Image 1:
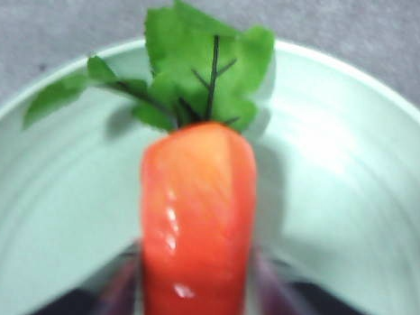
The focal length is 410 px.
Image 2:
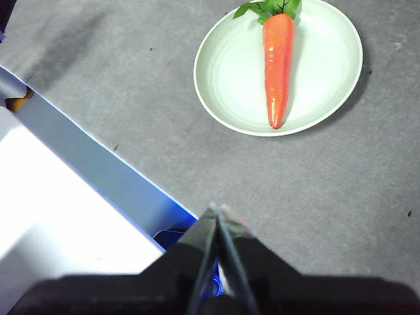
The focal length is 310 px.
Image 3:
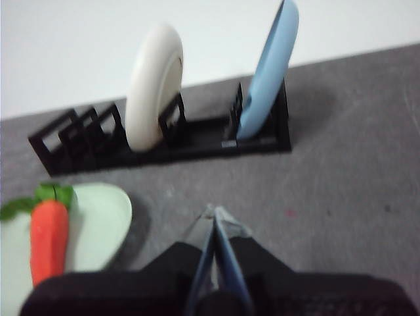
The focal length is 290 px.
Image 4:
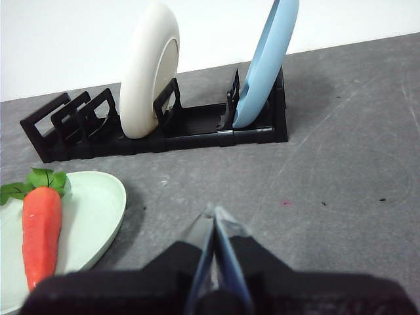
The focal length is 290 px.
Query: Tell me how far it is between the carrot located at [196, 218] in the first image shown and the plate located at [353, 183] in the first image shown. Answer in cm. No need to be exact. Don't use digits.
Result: Seven centimetres
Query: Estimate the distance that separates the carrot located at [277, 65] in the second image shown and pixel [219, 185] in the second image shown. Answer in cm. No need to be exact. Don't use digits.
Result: Sixteen centimetres
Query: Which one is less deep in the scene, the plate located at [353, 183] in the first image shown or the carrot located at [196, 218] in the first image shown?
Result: The carrot
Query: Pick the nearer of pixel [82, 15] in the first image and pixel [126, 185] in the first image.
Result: Pixel [126, 185] in the first image
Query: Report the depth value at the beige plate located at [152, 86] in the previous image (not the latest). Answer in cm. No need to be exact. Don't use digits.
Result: Thirty-seven centimetres
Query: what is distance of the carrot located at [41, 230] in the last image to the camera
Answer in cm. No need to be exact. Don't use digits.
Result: Thirty centimetres
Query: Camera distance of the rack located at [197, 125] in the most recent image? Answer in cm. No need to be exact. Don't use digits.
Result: Forty-nine centimetres
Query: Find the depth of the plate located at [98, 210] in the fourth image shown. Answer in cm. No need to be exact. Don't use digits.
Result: Thirty-five centimetres
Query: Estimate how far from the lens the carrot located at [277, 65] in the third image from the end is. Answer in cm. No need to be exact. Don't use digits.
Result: Thirty-six centimetres
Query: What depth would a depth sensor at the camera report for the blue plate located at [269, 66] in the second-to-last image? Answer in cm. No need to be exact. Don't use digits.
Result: Thirty-four centimetres
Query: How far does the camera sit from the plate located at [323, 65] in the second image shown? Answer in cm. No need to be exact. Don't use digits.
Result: Thirty-seven centimetres
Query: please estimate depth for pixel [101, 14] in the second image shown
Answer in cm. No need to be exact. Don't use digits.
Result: Fifty-two centimetres
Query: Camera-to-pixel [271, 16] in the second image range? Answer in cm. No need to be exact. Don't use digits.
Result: Thirty-nine centimetres
